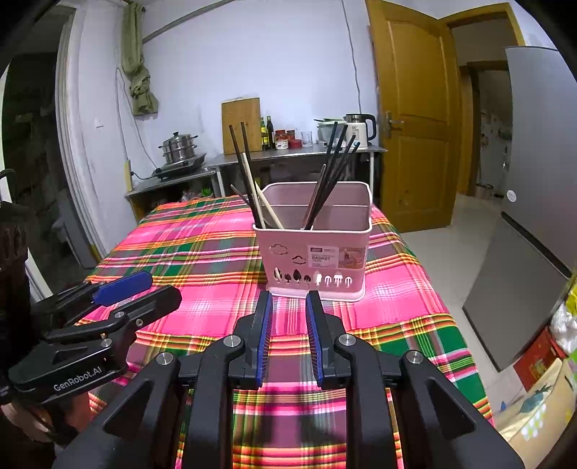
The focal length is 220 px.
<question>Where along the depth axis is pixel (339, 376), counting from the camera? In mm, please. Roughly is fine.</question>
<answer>About 63mm from the camera.</answer>
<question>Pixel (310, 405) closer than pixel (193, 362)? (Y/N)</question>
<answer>N</answer>
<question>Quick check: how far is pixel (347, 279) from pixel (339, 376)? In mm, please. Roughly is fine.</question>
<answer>Estimated: 227mm.</answer>
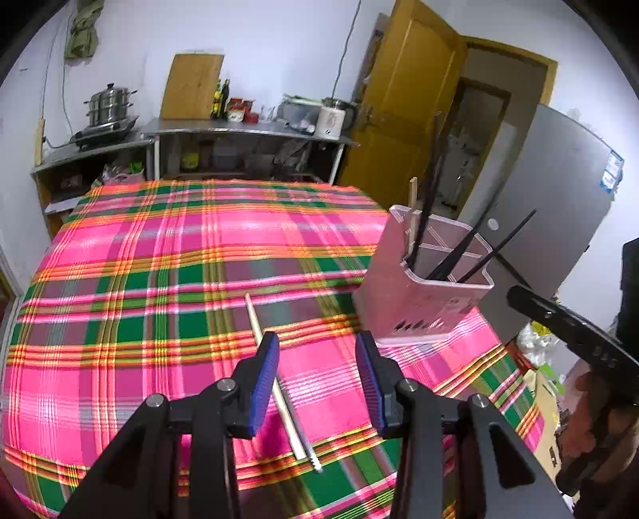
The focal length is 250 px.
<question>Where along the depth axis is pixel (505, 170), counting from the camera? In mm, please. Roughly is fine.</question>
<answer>About 1915mm from the camera.</answer>
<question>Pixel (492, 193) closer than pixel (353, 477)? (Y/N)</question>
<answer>N</answer>
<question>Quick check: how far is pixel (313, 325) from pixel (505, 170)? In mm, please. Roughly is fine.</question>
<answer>Estimated: 2905mm.</answer>
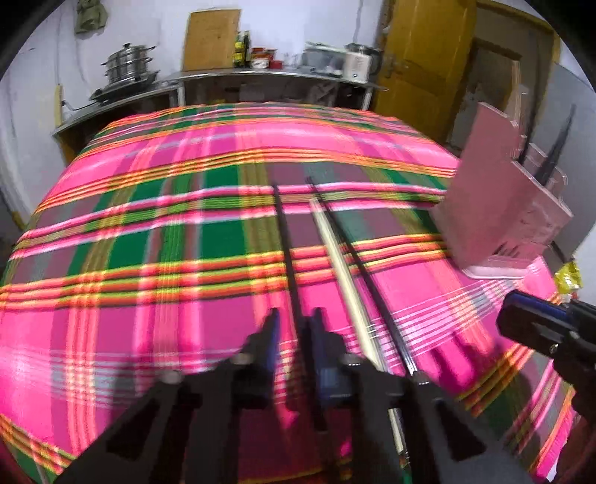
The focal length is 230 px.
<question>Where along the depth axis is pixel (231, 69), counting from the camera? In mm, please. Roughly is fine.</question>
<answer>About 891mm from the camera.</answer>
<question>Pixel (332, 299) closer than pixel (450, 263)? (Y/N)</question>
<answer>Y</answer>
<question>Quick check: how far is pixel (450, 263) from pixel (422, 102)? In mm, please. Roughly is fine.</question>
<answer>Estimated: 1710mm.</answer>
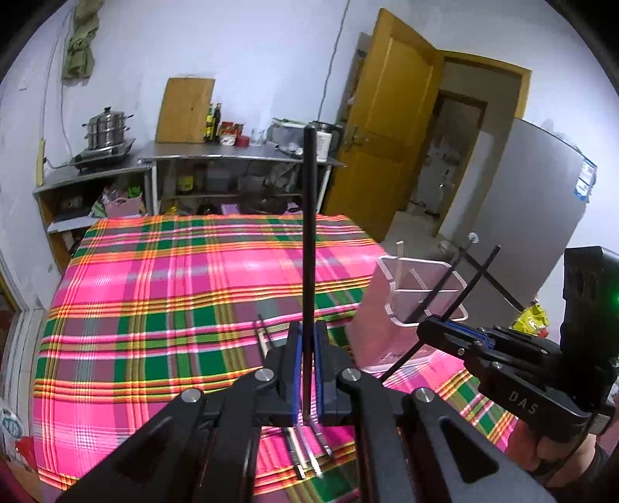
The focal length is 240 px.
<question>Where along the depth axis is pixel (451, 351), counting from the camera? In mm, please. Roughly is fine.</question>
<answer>About 131mm from the camera.</answer>
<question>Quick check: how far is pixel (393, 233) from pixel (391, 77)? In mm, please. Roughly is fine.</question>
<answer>Estimated: 1665mm.</answer>
